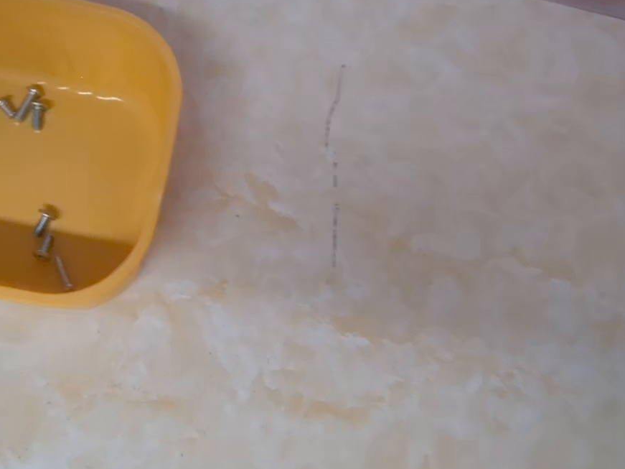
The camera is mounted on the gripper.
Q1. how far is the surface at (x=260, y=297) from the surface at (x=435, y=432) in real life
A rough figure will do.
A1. 5 inches

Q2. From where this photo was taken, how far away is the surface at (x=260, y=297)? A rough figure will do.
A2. 12 inches

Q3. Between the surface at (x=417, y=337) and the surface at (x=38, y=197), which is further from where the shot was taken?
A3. the surface at (x=417, y=337)

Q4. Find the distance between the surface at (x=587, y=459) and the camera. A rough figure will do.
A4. 13 inches

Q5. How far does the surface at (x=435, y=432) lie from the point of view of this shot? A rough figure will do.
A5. 12 inches

